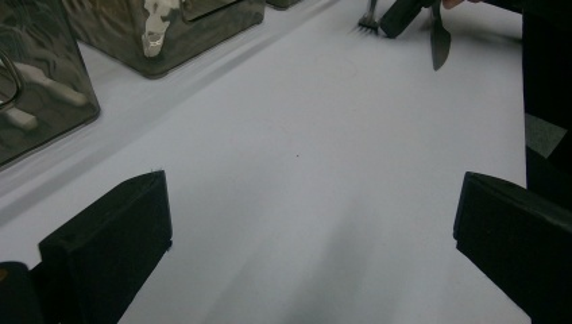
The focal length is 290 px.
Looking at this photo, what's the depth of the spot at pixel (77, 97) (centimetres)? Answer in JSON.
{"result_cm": 17.1}
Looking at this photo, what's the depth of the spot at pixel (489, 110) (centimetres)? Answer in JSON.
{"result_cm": 26.3}
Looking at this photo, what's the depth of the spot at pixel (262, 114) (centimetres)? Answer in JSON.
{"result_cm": 21.3}
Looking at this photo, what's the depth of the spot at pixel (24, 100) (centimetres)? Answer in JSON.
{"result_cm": 14.8}
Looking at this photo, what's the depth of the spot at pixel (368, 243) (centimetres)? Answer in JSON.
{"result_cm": 15.7}
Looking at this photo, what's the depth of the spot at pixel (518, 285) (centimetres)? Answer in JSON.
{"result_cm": 6.8}
